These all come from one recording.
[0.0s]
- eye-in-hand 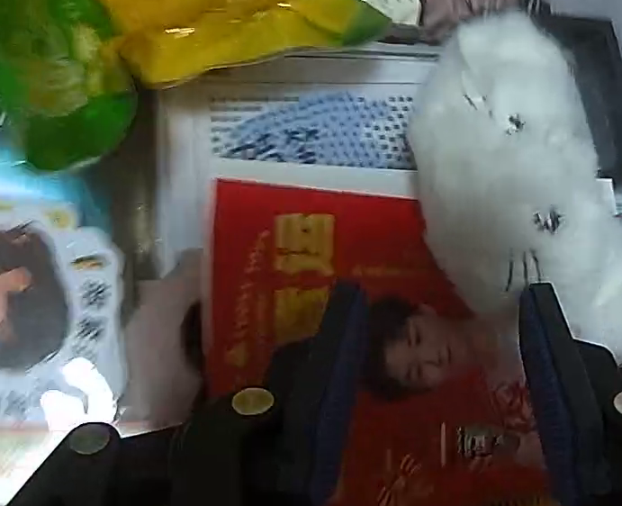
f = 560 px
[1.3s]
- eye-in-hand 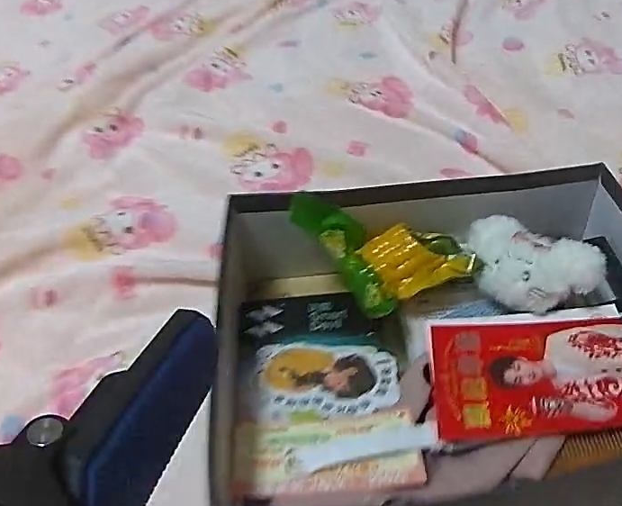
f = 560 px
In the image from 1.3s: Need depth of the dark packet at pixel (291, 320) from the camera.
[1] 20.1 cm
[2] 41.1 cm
2
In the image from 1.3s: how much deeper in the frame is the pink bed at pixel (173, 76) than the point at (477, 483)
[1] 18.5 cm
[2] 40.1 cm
2
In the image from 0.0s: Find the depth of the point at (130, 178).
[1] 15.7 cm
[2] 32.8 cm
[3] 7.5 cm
1
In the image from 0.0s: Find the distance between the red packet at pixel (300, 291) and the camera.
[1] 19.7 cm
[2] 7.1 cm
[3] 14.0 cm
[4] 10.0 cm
3
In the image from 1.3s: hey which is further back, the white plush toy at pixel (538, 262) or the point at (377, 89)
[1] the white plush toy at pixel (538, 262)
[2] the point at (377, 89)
2
